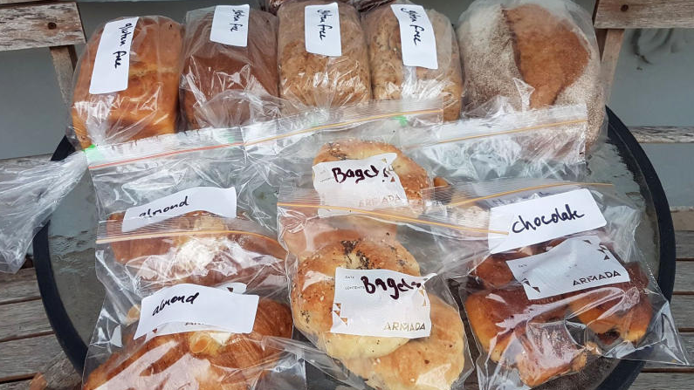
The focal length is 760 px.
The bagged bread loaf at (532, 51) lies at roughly 90.4 cm from the camera.
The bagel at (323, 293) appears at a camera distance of 70.4 cm.
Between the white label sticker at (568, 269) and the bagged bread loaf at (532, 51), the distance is 28.9 cm.
